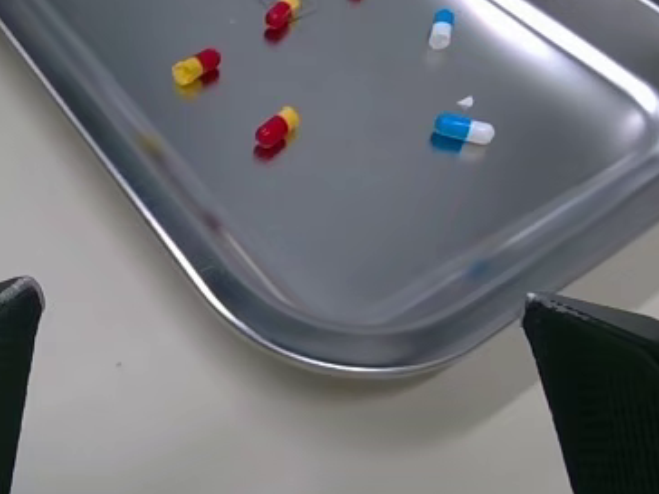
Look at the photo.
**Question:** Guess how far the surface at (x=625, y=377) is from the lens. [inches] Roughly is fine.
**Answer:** ~3 in

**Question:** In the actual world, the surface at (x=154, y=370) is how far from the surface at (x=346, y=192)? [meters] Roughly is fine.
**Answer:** ~0.09 m

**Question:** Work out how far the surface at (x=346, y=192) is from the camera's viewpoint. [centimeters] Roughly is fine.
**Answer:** ~23 cm

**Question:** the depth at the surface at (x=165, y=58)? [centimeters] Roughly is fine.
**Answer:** ~25 cm

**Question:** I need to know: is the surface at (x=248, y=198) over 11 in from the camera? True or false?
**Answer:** False

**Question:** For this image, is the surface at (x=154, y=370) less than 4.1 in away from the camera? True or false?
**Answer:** False

